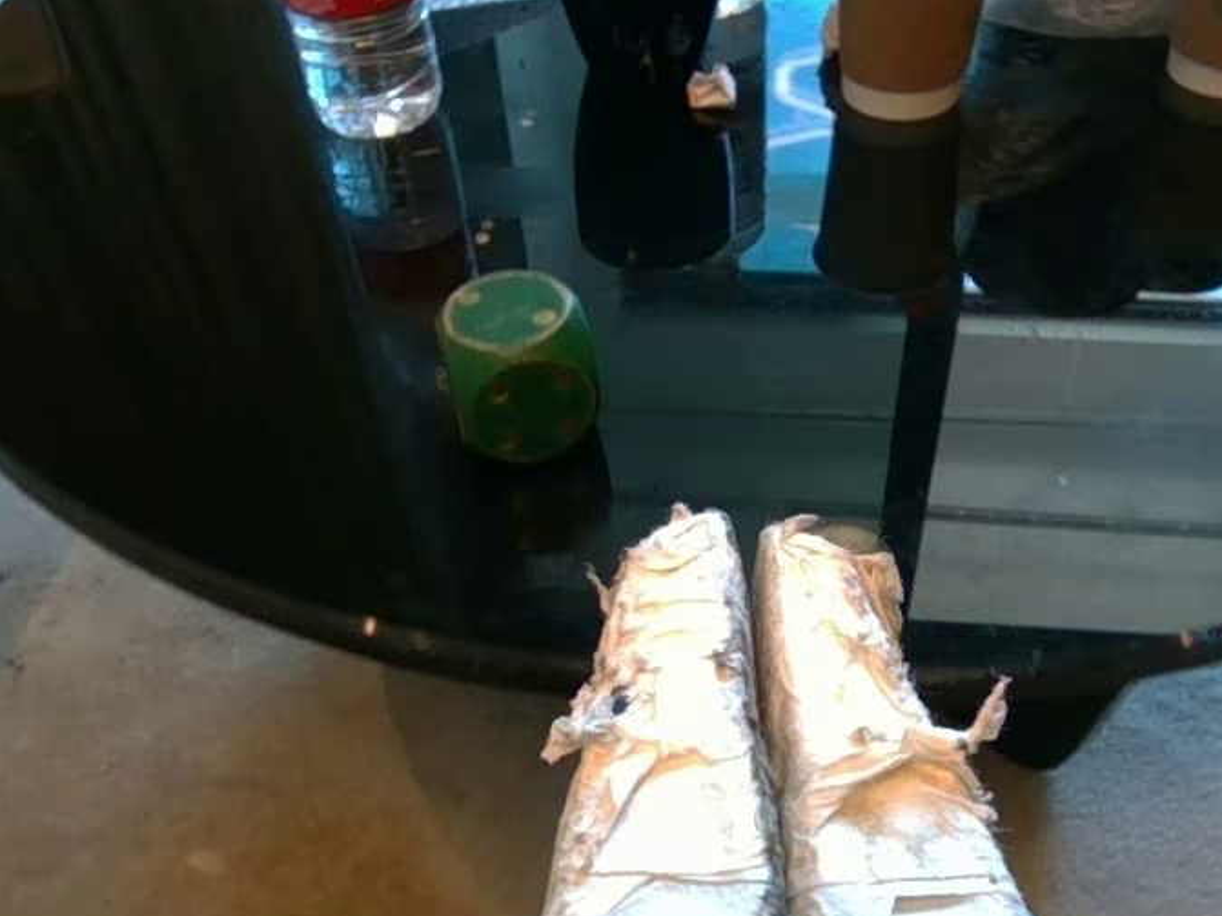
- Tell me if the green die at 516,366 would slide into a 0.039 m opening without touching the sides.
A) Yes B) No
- B)
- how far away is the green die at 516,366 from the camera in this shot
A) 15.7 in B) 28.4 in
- A)
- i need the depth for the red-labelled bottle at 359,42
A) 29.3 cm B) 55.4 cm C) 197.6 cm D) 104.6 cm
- B)
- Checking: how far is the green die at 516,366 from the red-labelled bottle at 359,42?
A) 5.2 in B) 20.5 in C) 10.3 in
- C)
